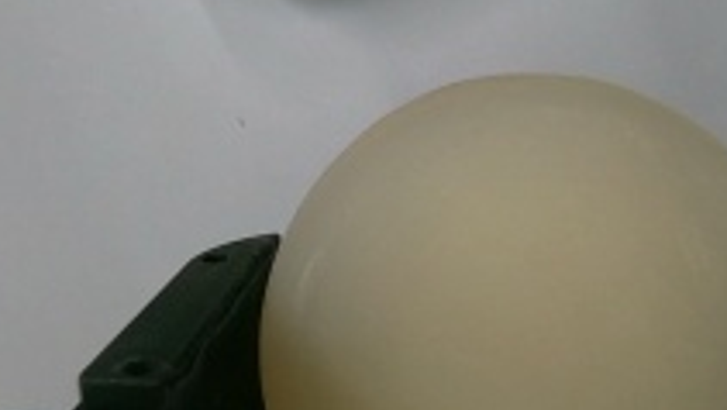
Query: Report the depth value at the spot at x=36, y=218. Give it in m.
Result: Roughly 0.198 m.
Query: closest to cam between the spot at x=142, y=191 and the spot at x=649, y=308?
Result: The spot at x=649, y=308.
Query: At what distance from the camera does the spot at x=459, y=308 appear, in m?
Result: Roughly 0.075 m.
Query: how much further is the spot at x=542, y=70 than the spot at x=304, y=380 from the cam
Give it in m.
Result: Roughly 0.099 m.
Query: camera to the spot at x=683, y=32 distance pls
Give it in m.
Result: Roughly 0.174 m.
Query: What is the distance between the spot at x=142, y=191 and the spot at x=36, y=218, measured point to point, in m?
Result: Roughly 0.029 m.
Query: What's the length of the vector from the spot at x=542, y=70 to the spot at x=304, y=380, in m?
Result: Roughly 0.122 m.
